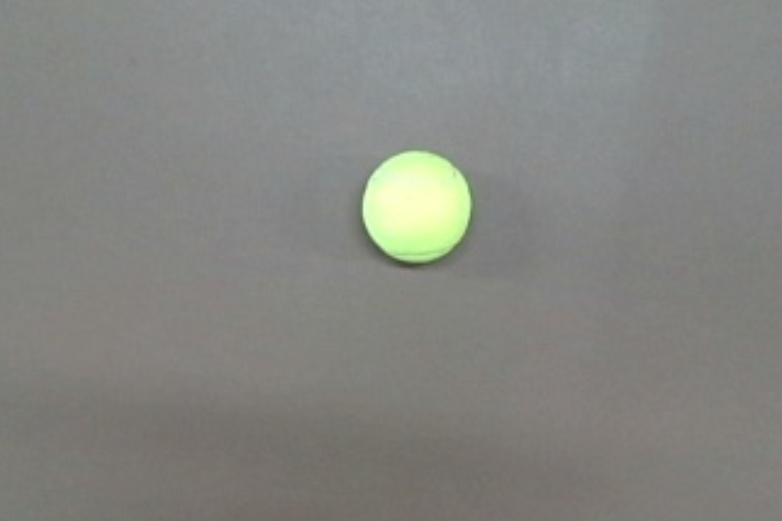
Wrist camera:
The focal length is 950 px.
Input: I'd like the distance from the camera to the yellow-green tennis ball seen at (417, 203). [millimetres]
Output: 557 millimetres.
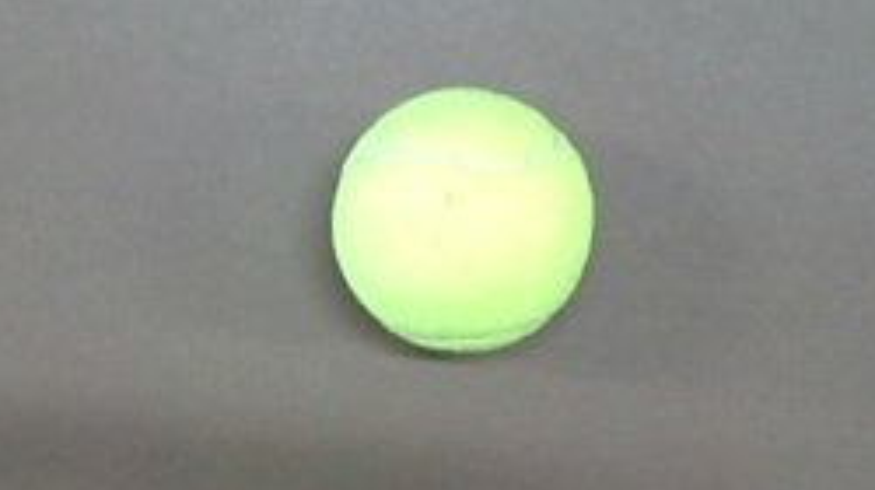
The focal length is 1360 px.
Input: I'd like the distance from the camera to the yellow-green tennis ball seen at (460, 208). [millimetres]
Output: 325 millimetres.
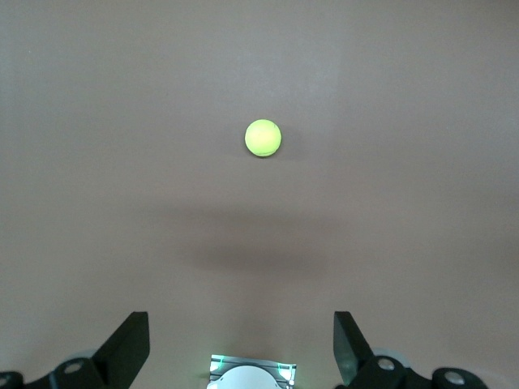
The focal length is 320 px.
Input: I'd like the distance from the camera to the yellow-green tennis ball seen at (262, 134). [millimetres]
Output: 556 millimetres.
